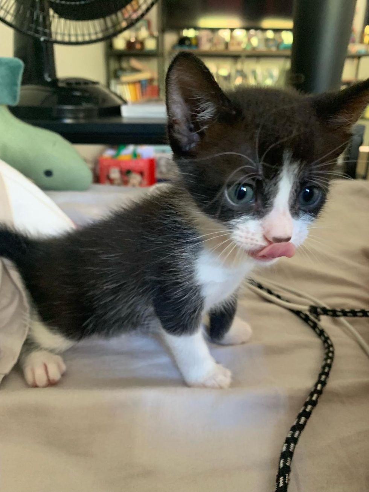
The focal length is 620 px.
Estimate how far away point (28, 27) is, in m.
1.198
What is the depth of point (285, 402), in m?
0.746
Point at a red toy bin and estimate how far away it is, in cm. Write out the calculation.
Position in the image: (127, 166)
Opposite edges: (98, 166), (154, 171)
Size in the image = √((154 − 98)² + (171 − 166)²) = 56 px
True size ≈ 16.0 cm
Depth = focal length × true size / size in the image = 620 × 16.0 / 56 = 177.1 cm
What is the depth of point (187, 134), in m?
0.711
